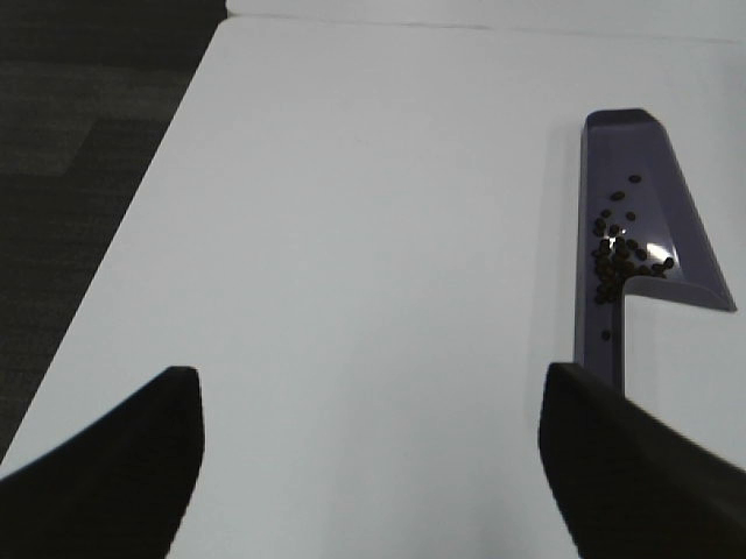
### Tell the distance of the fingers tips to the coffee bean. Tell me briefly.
Close to 38.4cm.

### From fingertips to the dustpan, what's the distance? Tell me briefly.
42.9cm from the fingertips.

